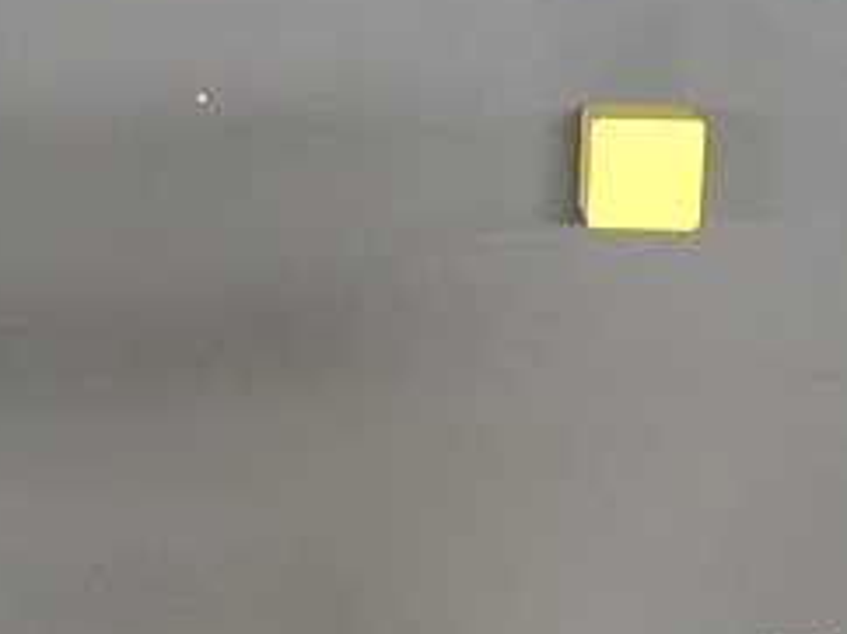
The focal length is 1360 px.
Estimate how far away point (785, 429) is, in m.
0.67
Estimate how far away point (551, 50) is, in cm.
63.3
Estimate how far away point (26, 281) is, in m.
0.66
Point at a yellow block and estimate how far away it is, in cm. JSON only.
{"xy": [638, 152], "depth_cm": 59.3}
